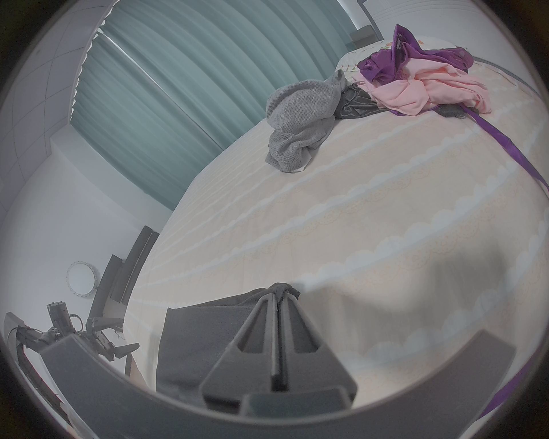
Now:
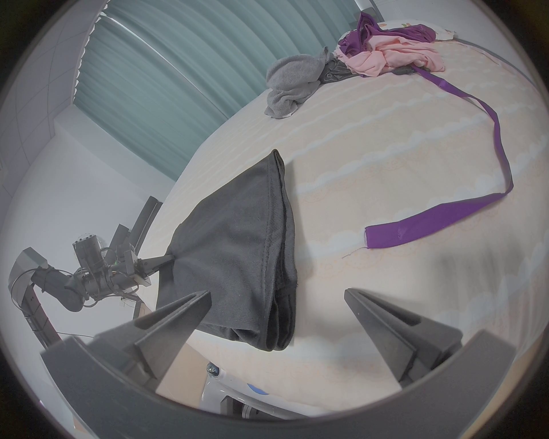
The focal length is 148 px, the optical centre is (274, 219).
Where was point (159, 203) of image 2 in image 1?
[155, 234]
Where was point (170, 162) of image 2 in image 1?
[167, 191]
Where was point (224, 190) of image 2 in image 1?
[217, 312]
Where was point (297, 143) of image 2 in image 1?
[327, 243]
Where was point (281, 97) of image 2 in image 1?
[289, 144]
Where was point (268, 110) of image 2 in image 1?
[272, 159]
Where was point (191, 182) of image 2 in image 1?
[181, 234]
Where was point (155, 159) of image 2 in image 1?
[151, 188]
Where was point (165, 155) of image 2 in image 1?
[160, 185]
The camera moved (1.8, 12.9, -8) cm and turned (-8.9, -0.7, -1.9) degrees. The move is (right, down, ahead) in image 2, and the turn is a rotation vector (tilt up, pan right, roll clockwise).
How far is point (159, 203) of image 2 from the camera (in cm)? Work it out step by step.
Same point in image 1: (155, 234)
Lens distortion: too large to triangulate
Estimated depth ≈ 211.4 cm
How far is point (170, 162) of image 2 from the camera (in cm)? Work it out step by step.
Same point in image 1: (167, 191)
Lens distortion: too large to triangulate
Estimated depth ≈ 201.9 cm
